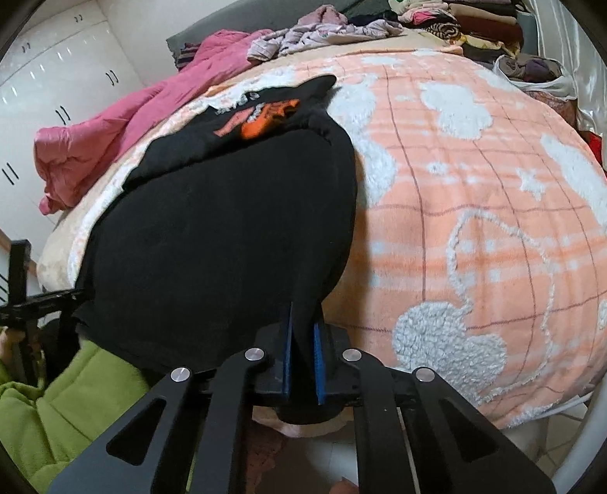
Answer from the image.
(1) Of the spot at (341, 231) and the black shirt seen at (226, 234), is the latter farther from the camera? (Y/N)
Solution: Y
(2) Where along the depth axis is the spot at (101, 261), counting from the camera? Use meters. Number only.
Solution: 0.23
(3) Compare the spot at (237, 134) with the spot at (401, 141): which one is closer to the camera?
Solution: spot at (401, 141)
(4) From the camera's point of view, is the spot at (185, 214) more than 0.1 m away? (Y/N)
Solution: Y
